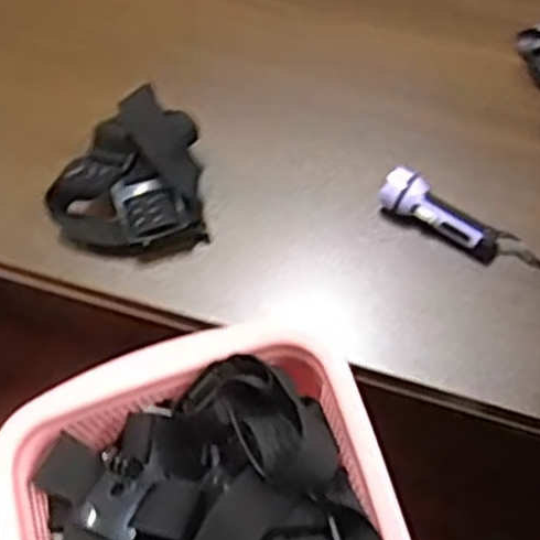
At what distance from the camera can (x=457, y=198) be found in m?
0.720

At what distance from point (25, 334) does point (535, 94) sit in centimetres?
91.4

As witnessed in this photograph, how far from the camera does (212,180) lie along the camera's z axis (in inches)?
29.61

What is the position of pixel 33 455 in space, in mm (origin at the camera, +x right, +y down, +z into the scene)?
(-167, 132, 586)

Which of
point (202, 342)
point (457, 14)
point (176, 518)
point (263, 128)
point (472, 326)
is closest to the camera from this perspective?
point (176, 518)

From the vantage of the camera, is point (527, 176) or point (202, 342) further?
point (527, 176)

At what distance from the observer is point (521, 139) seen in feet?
2.426

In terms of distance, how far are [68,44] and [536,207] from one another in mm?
447

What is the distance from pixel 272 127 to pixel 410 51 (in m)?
0.149

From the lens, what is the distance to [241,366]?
0.571 metres

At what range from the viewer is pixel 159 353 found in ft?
1.934

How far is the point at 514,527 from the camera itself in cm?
76.6

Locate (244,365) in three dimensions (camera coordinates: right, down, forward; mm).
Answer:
(-18, 66, 571)

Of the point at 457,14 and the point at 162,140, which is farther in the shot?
the point at 457,14

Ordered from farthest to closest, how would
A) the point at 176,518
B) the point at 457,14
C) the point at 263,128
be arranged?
the point at 457,14, the point at 263,128, the point at 176,518

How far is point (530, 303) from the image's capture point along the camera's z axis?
0.679m

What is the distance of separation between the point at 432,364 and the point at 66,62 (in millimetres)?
433

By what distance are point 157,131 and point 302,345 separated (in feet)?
0.800

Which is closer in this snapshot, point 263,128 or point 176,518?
point 176,518

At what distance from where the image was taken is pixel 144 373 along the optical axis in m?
0.589

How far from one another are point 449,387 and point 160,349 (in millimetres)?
236

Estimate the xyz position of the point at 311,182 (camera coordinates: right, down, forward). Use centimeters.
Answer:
(3.6, -7.4, 74.1)

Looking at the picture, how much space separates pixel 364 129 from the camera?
74.3 cm
